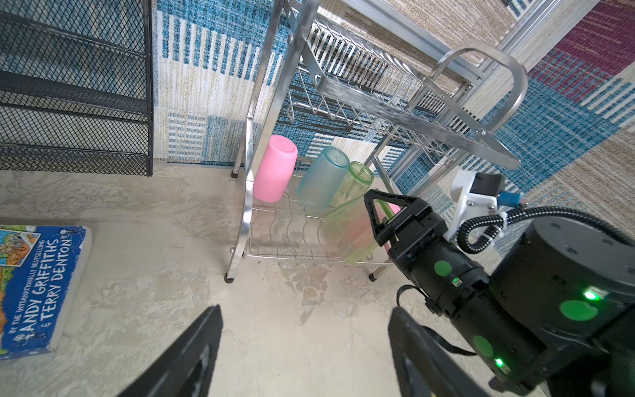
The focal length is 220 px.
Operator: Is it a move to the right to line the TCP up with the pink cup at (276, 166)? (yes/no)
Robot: no
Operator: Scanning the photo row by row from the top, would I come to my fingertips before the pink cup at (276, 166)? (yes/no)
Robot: no
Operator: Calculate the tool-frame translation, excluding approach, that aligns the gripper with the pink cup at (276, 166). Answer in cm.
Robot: left 4.4 cm, then down 4.8 cm
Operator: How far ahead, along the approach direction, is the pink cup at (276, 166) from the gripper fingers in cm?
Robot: approximately 30.4 cm
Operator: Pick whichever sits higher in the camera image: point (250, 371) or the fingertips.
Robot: the fingertips
